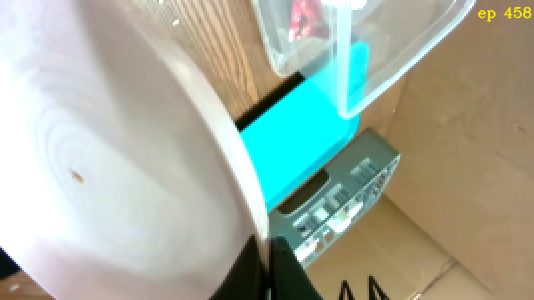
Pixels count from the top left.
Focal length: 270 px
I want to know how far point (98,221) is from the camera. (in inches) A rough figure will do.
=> 6
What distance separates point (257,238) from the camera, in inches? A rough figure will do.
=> 3
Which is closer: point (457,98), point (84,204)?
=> point (84,204)
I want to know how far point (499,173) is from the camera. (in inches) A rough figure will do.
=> 23
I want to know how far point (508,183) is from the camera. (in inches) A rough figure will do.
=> 23
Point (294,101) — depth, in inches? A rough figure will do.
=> 15
